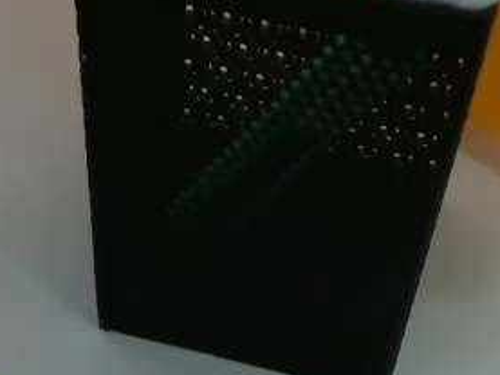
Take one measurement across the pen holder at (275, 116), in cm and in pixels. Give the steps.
Real size ≈ 6.9 cm
Edges: (81, 69), (447, 174)
Size in the image = sqrt((447 - 81)^2 + (174 - 69)^2) = 381 px
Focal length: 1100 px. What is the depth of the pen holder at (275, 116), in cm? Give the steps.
Depth = focal length * real size / size in the image = 1100 * 6.9 / 381 = 19.9 cm
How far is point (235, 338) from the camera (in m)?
0.252
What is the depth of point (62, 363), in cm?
25.8
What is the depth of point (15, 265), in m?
0.276
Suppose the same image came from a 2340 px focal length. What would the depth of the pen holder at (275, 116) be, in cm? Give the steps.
Depth = focal length * real size / size in the image = 2340 * 6.9 / 381 = 42.4 cm
